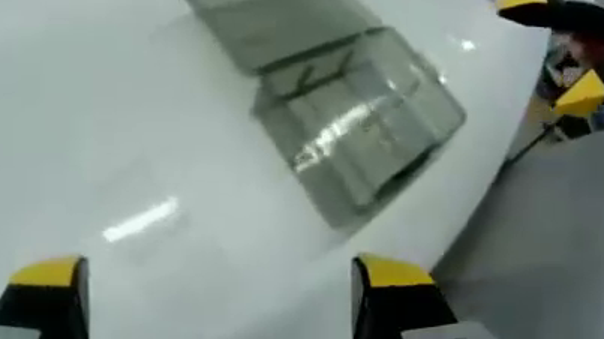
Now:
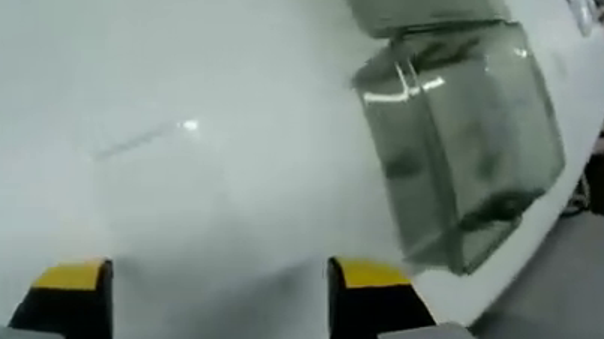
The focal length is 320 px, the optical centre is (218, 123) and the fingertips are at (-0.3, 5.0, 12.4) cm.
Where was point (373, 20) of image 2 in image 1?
[251, 66]
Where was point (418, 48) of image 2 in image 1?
[296, 75]
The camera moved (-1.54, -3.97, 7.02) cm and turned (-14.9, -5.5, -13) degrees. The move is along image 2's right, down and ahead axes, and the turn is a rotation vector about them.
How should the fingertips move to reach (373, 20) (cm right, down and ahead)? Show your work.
Match in image 1: (251, 66)
Lens distortion: too large to triangulate
Estimated depth ≈ 13.2 cm
Right of the camera ≈ 7.3 cm
Down from the camera ≈ -4.9 cm
Offset = (right, down, depth) − fingertips = (7.3, -4.9, 13.2) − (-0.3, 5.0, 12.4) = (7.6, -9.9, 0.8) cm
Would the fingertips close on that exact spot? no
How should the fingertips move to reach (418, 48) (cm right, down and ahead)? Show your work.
Match in image 1: (296, 75)
Lens distortion: too large to triangulate
Estimated depth ≈ 15.0 cm
Right of the camera ≈ 11.3 cm
Down from the camera ≈ -4.2 cm
Offset = (right, down, depth) − fingertips = (11.3, -4.2, 15.0) − (-0.3, 5.0, 12.4) = (11.6, -9.2, 2.6) cm
Would the fingertips close on that exact spot? no
